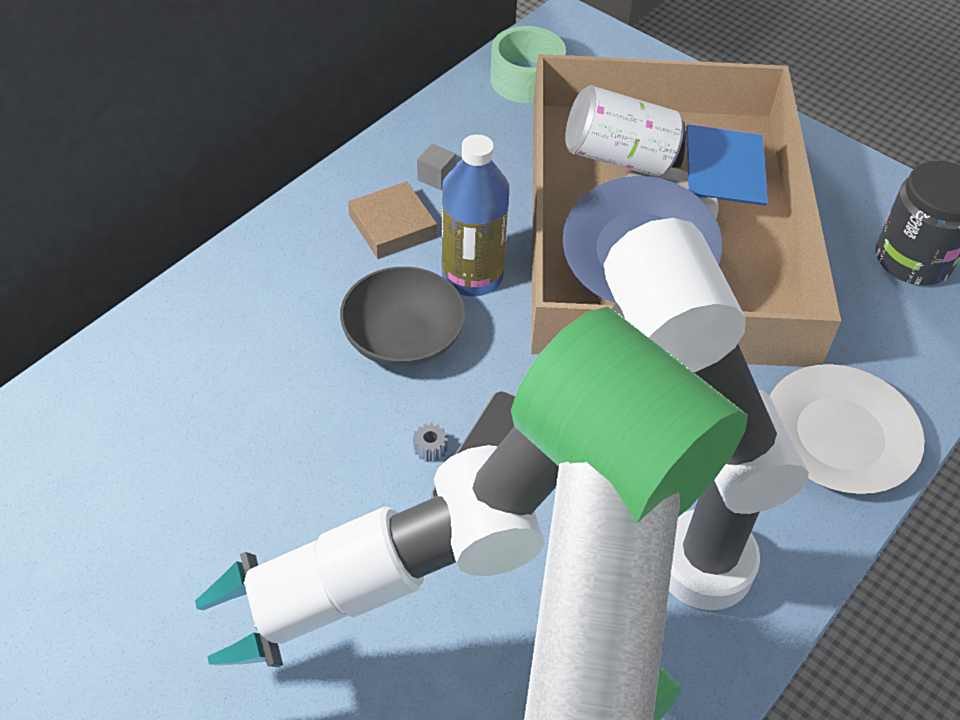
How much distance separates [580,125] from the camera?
1.225m

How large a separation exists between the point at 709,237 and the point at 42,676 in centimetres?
76.2

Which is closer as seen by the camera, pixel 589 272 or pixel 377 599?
pixel 377 599

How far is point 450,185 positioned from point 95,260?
0.422m

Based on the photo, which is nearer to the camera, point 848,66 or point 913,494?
point 913,494

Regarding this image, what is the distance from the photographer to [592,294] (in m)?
1.239

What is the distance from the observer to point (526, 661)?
3.220 ft

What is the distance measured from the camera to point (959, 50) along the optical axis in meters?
2.702

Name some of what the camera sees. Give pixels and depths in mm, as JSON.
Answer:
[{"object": "can", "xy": [624, 131], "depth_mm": 1216}, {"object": "jar", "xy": [923, 226], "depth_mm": 1199}]

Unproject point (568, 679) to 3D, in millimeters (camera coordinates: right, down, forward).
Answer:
(36, 130, 467)

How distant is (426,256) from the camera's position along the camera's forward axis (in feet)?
4.165

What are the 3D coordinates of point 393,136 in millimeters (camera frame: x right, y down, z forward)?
(-104, -270, 1390)

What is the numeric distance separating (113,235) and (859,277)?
0.826 m

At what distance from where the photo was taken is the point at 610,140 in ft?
3.994

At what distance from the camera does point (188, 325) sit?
3.932 feet

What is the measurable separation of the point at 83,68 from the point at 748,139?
71.4cm

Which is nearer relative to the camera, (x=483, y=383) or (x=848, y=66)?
(x=483, y=383)

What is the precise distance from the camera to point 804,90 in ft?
8.506
